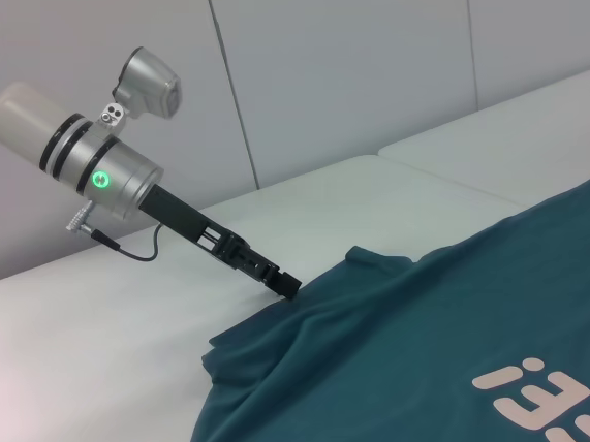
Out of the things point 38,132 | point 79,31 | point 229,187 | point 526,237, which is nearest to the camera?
point 38,132

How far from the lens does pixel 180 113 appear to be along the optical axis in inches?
33.66

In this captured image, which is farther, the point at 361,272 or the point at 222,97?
the point at 222,97

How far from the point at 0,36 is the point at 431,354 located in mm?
614

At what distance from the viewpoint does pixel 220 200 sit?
916mm

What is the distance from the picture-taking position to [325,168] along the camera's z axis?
92.9cm

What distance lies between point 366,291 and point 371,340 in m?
0.073

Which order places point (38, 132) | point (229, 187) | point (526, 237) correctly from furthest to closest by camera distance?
point (229, 187) > point (526, 237) > point (38, 132)

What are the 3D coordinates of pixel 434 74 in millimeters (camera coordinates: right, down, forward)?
(217, -227, 974)

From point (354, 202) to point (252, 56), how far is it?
256 millimetres

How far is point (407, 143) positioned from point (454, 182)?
0.200m

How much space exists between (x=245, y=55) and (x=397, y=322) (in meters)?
0.496

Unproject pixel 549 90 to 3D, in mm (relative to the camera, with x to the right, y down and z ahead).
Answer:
(414, -213, 1022)

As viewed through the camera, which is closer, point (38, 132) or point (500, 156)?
point (38, 132)

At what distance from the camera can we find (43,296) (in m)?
0.728

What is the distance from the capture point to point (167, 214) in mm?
496

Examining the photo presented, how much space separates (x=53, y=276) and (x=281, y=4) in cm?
46.0

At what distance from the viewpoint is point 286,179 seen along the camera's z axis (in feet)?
3.095

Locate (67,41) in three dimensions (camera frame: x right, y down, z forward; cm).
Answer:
(-27.4, -21.7, 77.5)

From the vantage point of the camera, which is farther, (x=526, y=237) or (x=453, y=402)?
(x=526, y=237)

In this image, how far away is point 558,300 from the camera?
18.99 inches

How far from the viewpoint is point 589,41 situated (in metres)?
1.062

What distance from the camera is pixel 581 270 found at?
51.4cm
